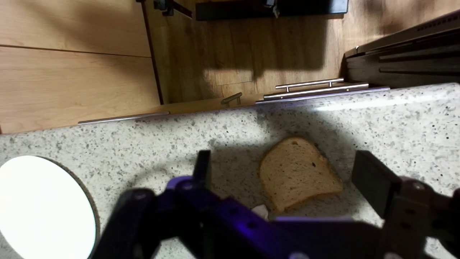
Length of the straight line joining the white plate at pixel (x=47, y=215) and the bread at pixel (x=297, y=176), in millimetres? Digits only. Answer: 448
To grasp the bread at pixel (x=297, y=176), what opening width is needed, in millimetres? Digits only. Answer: 92
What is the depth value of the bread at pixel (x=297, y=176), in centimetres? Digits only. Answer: 34.9
